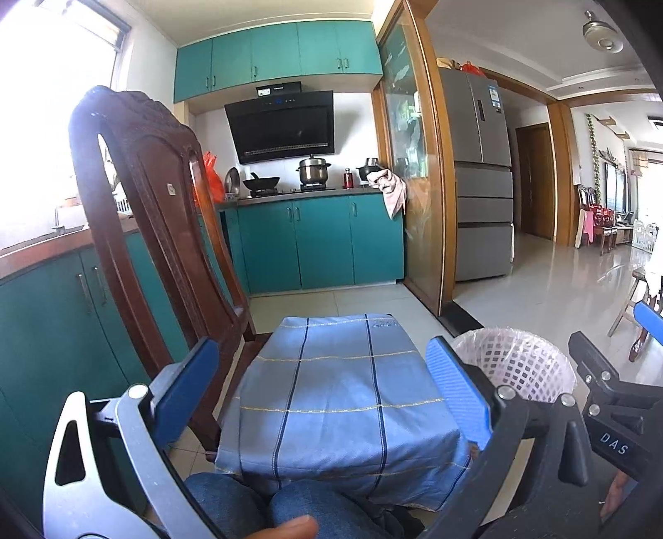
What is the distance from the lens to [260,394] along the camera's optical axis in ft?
1.45

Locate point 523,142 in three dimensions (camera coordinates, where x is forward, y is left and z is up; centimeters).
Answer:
(336.1, -365.2, 236.3)

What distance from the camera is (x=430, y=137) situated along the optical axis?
1.27m

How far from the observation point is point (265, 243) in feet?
6.14

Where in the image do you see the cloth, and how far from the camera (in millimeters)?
[345,393], 433 millimeters

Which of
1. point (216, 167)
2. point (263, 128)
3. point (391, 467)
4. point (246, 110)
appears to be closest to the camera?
point (391, 467)

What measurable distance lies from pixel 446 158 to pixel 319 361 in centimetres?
134.5

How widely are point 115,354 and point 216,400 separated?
0.40 metres

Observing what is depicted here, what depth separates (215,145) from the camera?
6.781 ft

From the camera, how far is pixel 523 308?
4.685 feet

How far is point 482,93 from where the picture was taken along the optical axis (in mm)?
1484

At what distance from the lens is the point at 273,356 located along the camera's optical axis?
0.56 meters

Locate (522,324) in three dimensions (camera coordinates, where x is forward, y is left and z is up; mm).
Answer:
(1246, -1201, -348)

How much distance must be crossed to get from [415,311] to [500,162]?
4.790 ft

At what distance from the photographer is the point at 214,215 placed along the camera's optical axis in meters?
0.56

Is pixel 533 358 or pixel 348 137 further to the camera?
pixel 348 137

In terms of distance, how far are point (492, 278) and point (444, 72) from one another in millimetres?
1809

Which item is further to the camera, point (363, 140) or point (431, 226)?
point (363, 140)
